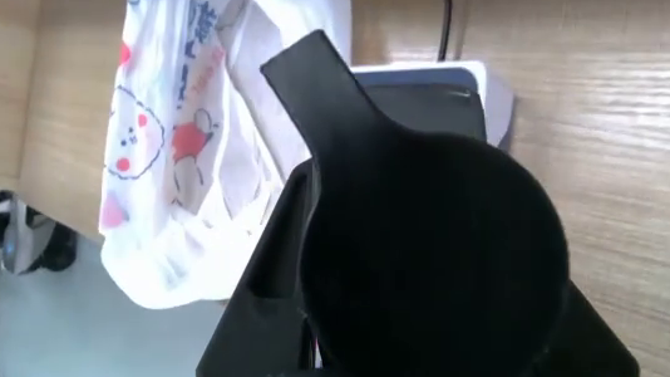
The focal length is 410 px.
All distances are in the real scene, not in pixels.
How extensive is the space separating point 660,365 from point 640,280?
0.042 meters

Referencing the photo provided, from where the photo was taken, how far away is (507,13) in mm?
255

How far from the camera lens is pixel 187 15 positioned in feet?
1.214

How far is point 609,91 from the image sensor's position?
0.221 m

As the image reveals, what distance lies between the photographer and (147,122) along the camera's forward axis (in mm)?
363

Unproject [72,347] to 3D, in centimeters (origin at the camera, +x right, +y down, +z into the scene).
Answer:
(-120.8, 73.2, 189.7)

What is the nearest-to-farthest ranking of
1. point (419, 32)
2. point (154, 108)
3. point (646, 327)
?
point (646, 327) → point (419, 32) → point (154, 108)

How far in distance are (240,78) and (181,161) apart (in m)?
0.100

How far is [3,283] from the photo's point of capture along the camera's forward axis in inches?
93.04

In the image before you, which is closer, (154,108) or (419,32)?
(419,32)

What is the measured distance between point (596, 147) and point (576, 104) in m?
0.027

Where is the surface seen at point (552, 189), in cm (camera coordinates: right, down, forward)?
(12.6, 0.0, 23.1)

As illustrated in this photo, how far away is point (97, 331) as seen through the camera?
1.806 m

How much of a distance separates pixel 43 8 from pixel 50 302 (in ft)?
6.282

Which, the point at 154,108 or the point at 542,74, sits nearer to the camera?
the point at 542,74

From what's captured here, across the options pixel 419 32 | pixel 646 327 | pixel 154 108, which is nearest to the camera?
pixel 646 327

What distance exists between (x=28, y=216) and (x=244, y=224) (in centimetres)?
181.8

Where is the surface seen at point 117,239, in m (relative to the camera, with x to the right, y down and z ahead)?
(-0.189, 0.044, 0.359)

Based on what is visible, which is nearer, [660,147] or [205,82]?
[660,147]

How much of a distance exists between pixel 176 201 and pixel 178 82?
0.362 ft

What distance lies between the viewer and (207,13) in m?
0.383

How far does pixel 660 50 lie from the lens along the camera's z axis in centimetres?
21.0

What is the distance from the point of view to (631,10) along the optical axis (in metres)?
0.219
